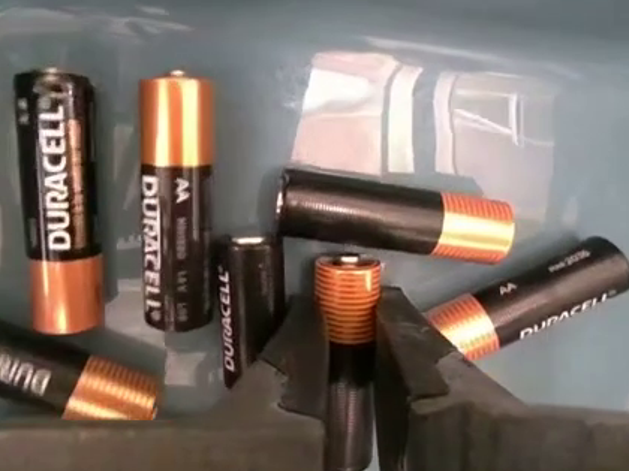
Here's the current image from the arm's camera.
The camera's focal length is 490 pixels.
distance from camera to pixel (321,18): 86 mm
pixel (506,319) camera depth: 99 mm
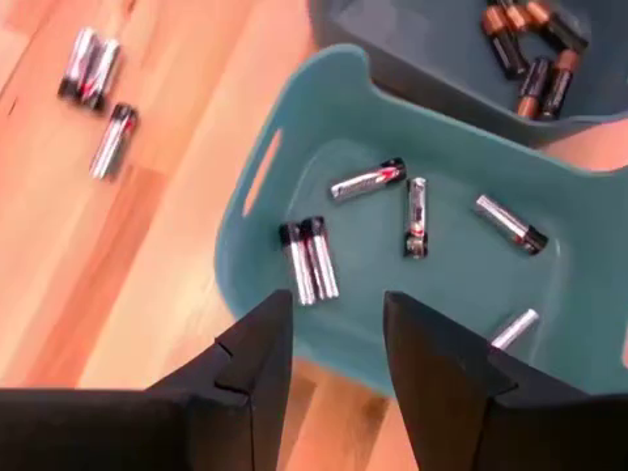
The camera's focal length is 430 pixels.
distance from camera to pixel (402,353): 91 mm
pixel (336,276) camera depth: 258 mm
